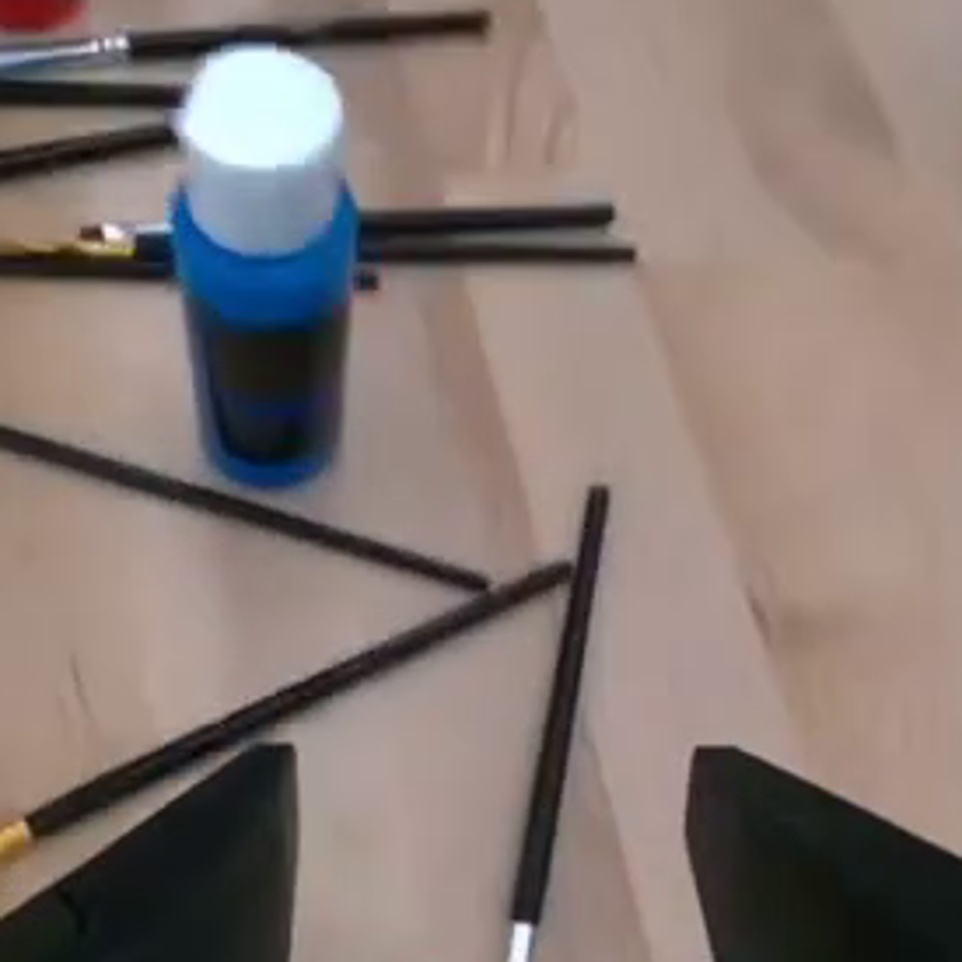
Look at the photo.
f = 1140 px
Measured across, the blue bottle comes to 0.03 m.
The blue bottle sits 0.18 m from the camera.
